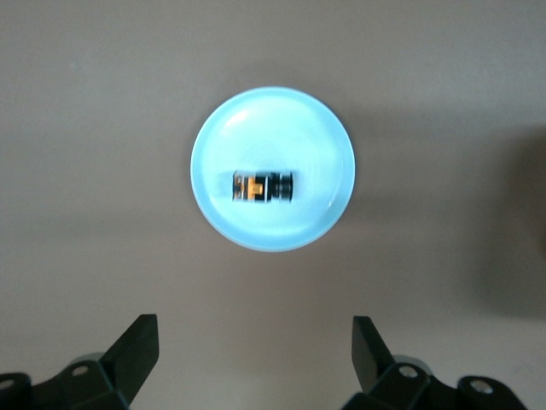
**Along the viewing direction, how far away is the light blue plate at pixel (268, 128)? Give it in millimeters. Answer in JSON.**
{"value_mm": 375}

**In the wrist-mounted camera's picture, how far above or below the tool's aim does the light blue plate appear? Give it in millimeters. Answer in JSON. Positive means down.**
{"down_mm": -134}

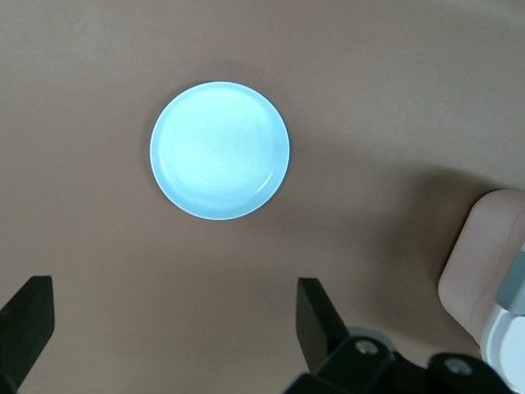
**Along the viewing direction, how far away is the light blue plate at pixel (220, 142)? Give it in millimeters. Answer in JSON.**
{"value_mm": 566}

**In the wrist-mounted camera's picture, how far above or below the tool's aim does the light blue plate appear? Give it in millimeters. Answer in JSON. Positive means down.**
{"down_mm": -29}

